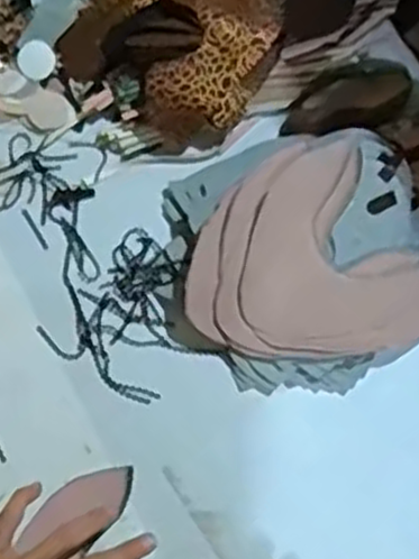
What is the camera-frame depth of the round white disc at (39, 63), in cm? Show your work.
Edges: (36, 39), (36, 82)
True span across the view ~ 4.1 cm
Span in the image = 82 - 39 = 43 px
Focal length ~ 800 px
Depth = focal length * true span / span in the image = 800 * 4.1 / 43 = 76.3 cm
